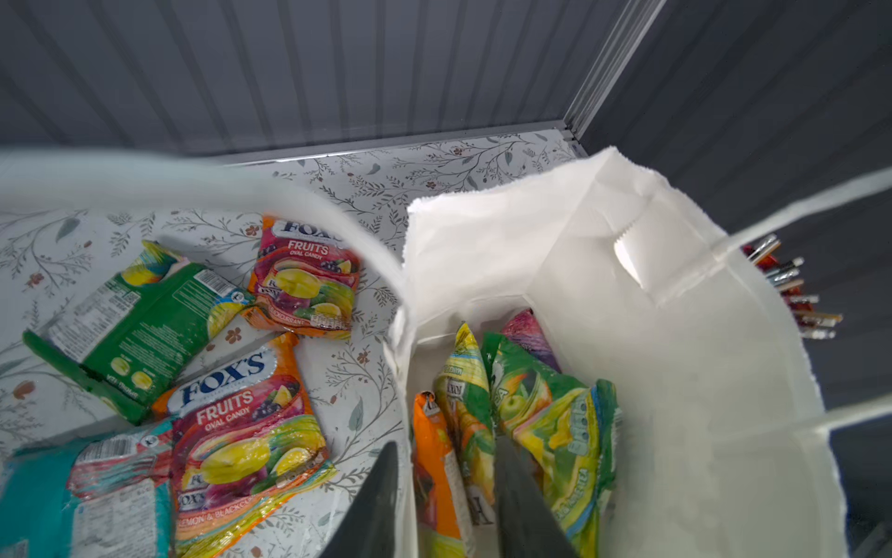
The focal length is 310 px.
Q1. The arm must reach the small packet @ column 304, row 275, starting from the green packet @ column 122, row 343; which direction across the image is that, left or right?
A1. right

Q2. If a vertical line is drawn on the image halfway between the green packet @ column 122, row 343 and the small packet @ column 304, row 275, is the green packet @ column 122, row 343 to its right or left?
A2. left

